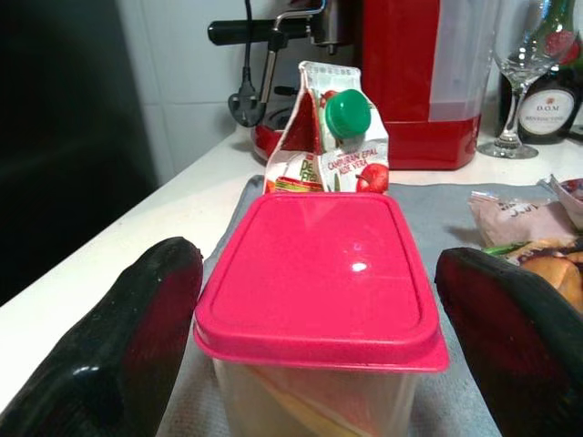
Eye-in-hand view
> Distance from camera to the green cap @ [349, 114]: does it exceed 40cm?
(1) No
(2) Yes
1
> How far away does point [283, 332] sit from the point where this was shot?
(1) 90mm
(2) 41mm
1
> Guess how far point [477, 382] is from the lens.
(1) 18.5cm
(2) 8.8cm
2
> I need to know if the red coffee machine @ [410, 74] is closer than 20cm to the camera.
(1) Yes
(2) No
2
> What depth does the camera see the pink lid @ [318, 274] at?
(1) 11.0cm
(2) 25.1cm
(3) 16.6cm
1
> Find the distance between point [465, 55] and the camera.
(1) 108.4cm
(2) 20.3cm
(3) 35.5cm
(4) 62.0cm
3
